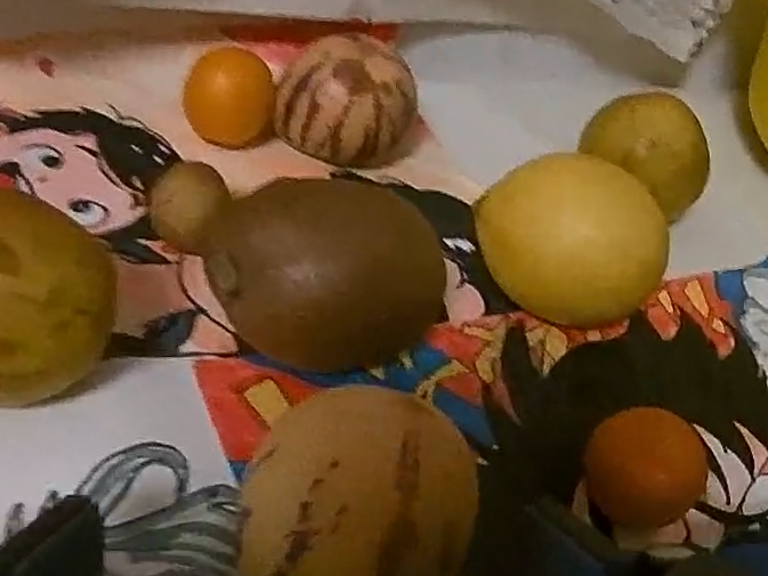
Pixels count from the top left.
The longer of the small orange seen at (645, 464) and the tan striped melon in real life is the tan striped melon.
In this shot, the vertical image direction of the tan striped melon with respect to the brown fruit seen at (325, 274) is down.
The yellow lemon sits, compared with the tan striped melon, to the right in the photo.
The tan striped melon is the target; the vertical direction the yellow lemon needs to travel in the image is down.
